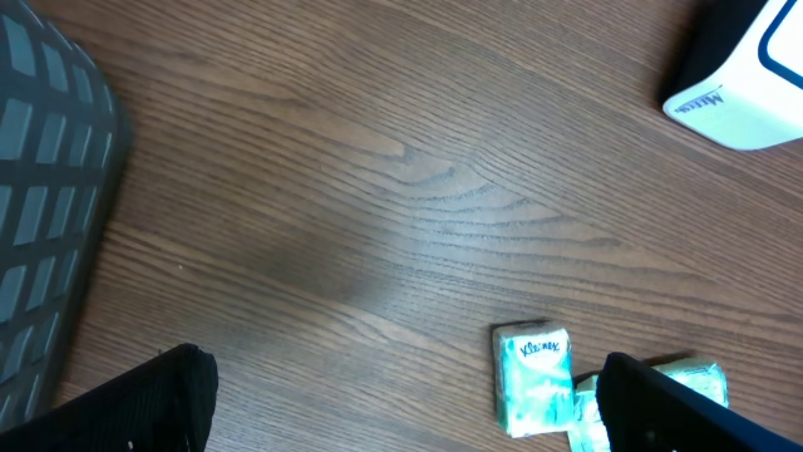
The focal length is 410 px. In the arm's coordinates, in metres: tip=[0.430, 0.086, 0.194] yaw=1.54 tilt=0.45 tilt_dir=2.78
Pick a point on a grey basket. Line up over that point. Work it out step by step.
Grey basket: pixel (65, 131)
Going straight down, the gripper lands at: (359, 265)
Gap right in the picture ≈ -0.137 m
Gap up in the picture ≈ 0.074 m
Picture right, in the arm's axes = (cos(yaw), sin(yaw)) = (cos(1.54), sin(1.54)) = (0.031, 1.000)
Picture up, in the arm's axes = (-sin(yaw), cos(yaw)) = (-1.000, 0.031)
Move = gap right × picture right + gap up × picture up = -0.137 × (0.031, 1.000) + 0.074 × (-1.000, 0.031) = (-0.078, -0.135) m
New position = tip + move = (0.430, 0.086) + (-0.078, -0.135) = (0.352, -0.049) m
Distance to move = √((-0.078)² + (-0.135)²) = 0.156 m
Lined up before the move (within 0.02 m)? 0.156 ≥ 0.02, so no
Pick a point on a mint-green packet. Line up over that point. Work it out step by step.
Mint-green packet: pixel (531, 344)
Going straight down, the gripper lands at: (359, 265)
Gap right in the picture ≈ 0.119 m
Gap up in the picture ≈ -0.053 m
Picture right, in the arm's axes = (cos(yaw), sin(yaw)) = (cos(1.54), sin(1.54)) = (0.031, 1.000)
Picture up, in the arm's axes = (-sin(yaw), cos(yaw)) = (-1.000, 0.031)
Move = gap right × picture right + gap up × picture up = 0.119 × (0.031, 1.000) + (-0.053) × (-1.000, 0.031) = (0.057, 0.117) m
New position = tip + move = (0.430, 0.086) + (0.057, 0.117) = (0.487, 0.203) m
Distance to move = √(0.057² + 0.117²) = 0.130 m
Lined up before the move (within 0.02 m)? 0.130 ≥ 0.02, so no
